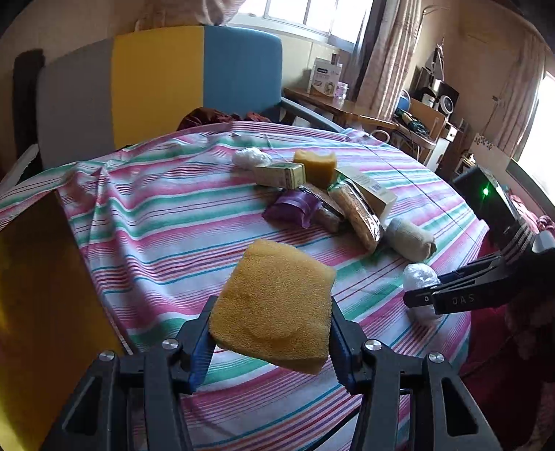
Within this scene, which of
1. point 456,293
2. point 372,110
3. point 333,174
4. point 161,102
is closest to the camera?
point 456,293

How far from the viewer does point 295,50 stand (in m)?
1.068

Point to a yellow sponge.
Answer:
[276, 307]

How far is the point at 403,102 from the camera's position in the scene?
156.1 cm

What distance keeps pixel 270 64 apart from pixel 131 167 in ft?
2.761

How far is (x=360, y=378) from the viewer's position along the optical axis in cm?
6.1

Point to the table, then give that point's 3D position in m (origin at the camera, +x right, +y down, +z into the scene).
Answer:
[155,220], at (-0.146, -0.008, 0.242)

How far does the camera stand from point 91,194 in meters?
0.238

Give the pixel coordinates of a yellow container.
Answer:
[27, 278]

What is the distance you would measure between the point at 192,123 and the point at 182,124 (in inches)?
1.61

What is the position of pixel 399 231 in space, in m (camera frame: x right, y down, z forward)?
(0.162, 0.006, 0.268)

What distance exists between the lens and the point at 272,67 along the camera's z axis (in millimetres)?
842

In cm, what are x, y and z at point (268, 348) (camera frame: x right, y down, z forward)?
(-0.4, 5.4, 8.9)

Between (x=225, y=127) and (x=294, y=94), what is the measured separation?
864 millimetres

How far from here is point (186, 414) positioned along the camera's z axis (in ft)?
0.347

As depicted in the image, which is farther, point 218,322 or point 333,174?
point 333,174

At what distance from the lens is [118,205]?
0.775 ft

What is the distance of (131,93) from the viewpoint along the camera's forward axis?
608mm

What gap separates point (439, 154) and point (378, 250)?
2337mm

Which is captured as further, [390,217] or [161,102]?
[161,102]
